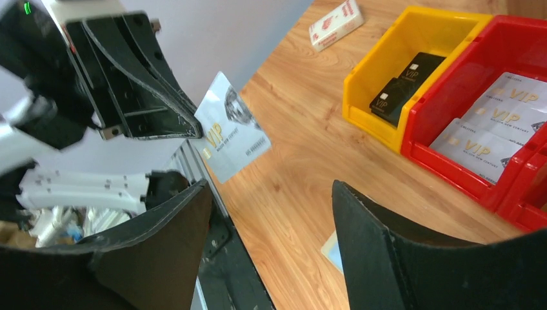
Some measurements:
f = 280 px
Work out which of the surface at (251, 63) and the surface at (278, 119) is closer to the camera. The surface at (278, 119).
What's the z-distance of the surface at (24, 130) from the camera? 0.321 metres.
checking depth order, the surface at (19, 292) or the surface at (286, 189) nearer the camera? The surface at (19, 292).
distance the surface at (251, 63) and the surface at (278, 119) 0.273 metres.
